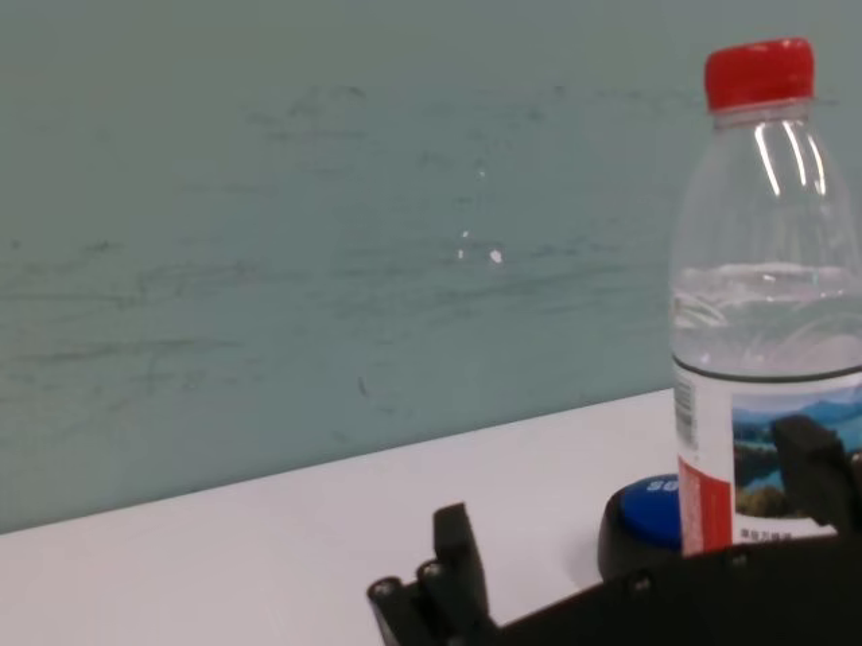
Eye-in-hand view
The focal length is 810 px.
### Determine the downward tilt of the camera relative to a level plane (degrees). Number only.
13

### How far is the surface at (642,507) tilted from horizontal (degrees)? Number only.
16

